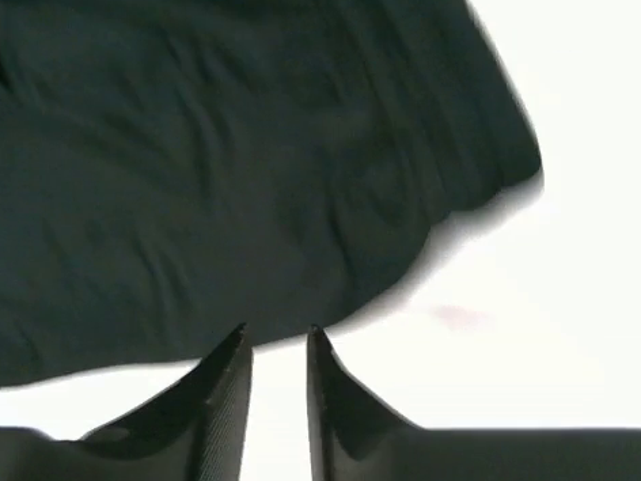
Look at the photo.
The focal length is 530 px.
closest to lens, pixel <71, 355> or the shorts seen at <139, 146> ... The shorts seen at <139, 146>.
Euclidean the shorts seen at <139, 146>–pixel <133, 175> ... 16 millimetres.
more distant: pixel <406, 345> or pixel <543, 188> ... Pixel <406, 345>.
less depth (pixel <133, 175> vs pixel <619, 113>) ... Pixel <619, 113>.
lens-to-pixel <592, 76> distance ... 192 millimetres.
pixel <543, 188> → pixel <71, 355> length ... 276 millimetres.
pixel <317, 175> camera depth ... 235 millimetres.
